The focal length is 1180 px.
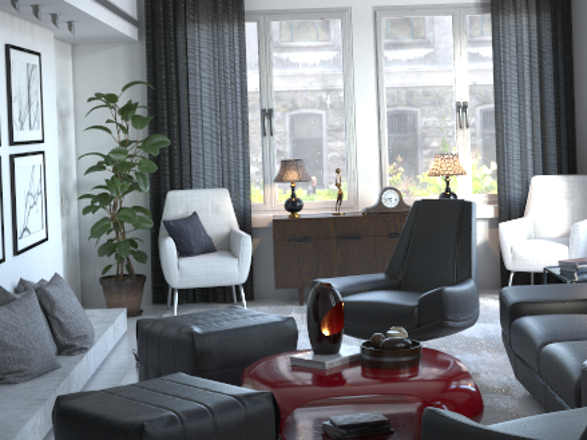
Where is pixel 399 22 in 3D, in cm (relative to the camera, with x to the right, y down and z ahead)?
(77, -144, 854)

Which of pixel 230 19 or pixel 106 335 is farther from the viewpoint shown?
pixel 230 19

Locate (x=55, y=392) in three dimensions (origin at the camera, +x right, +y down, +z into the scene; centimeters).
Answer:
(-102, 74, 522)

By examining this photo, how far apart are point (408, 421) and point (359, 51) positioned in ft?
13.6

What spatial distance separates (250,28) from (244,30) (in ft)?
0.54

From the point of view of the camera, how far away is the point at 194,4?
8.39m

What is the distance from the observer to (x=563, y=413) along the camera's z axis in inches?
140

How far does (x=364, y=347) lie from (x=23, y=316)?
5.71ft

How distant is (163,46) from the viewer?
8.38m

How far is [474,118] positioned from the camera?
8.60m

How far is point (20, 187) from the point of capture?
20.6 feet

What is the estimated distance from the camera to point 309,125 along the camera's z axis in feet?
28.2

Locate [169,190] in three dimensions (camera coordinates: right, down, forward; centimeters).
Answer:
(-88, -21, 845)

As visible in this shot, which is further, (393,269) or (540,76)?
(540,76)

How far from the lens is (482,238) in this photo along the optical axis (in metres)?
8.65

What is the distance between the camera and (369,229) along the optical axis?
8.15m

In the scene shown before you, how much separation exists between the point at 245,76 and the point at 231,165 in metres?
0.64

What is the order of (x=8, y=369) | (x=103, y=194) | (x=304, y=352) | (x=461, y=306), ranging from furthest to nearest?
(x=103, y=194), (x=461, y=306), (x=8, y=369), (x=304, y=352)

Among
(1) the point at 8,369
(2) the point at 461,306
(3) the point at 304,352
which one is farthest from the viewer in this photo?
(2) the point at 461,306

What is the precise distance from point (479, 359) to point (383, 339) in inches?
63.5

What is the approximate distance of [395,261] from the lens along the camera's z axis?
648 cm

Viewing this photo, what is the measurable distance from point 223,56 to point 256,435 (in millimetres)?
4827

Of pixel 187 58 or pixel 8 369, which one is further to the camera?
pixel 187 58
